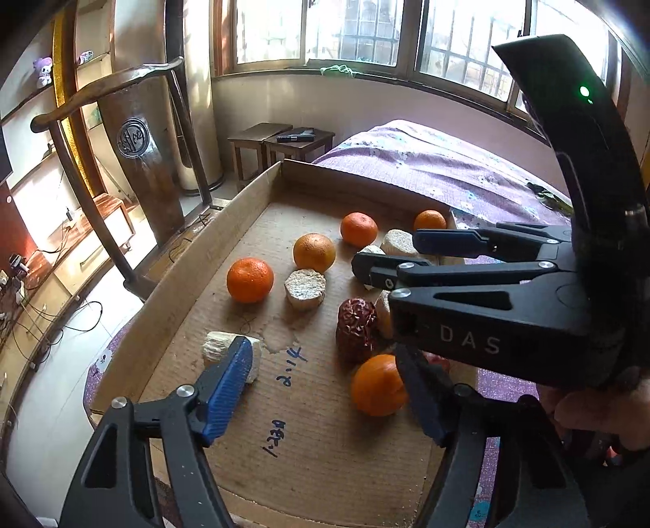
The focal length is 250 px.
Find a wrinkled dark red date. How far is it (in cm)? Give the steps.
Position in the image: (357, 314)
Endpoints: (356, 298), (356, 361)
Size in pixels = 361 - 298 = 63 px
Physical size: about 4.1 cm
Distance = focal length * physical size / size in pixels = 250 * 4.1 / 63 = 16.3 cm
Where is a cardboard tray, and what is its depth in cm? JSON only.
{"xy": [341, 466], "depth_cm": 11.3}
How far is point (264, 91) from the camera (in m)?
1.304
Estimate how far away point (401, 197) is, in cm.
25.9
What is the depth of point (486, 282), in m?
0.077
